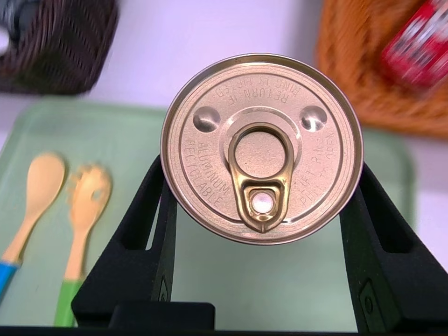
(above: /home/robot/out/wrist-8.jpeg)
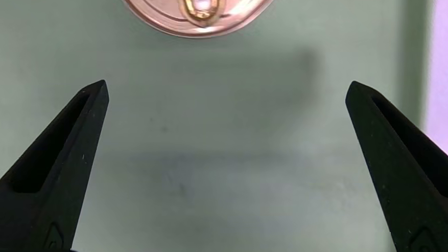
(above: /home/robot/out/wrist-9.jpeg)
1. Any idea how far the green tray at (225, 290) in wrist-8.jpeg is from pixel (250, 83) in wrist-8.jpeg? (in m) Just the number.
0.175
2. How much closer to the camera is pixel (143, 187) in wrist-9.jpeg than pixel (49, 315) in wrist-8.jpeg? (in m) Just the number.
0.073
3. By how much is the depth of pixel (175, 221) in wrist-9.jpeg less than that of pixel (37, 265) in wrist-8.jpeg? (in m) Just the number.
0.089
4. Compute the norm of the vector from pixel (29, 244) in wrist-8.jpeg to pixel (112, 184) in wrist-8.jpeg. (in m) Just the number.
0.092
